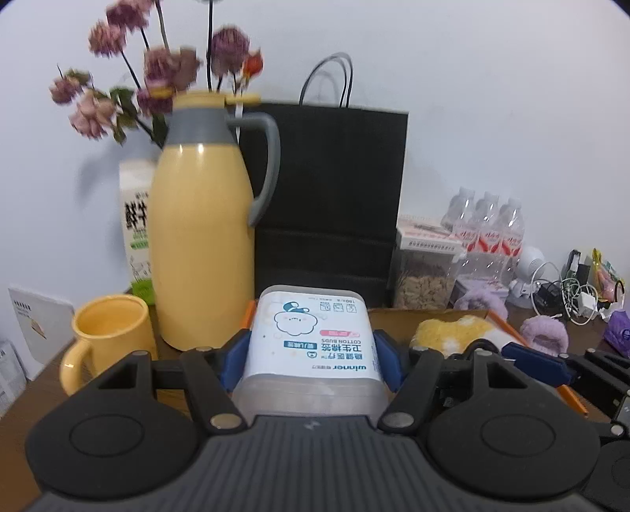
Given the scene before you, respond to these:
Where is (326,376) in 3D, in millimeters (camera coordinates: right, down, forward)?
(5, 43, 105)

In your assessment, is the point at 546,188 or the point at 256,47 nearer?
the point at 256,47

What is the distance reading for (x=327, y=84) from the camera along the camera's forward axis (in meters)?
0.471

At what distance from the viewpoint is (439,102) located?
47.1cm

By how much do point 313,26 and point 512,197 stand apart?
1.778 feet

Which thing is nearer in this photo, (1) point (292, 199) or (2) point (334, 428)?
(2) point (334, 428)

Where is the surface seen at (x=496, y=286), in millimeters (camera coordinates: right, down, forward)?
(343, 43, 472)

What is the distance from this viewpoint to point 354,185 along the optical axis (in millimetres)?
429

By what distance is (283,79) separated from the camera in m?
0.467

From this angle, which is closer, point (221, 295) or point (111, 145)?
point (221, 295)

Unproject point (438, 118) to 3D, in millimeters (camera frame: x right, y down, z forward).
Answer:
(243, -280, 483)

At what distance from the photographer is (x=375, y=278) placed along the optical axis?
471mm

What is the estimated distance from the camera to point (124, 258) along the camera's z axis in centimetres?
59.6

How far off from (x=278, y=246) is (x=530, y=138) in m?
0.594

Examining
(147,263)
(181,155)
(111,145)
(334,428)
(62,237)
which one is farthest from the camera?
(62,237)

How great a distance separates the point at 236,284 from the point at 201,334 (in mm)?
76

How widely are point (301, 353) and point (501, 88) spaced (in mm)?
661

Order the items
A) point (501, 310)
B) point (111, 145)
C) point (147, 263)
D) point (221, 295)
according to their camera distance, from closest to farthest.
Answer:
point (221, 295) → point (501, 310) → point (147, 263) → point (111, 145)

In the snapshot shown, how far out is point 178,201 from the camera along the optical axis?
0.285m

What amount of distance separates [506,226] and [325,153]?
0.409 metres

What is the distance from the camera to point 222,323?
1.119ft

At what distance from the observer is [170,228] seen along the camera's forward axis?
292 mm

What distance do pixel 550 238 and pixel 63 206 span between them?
124.8 cm
